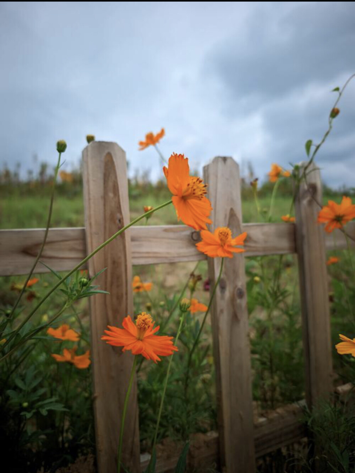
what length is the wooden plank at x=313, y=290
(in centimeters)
41.6 centimeters.
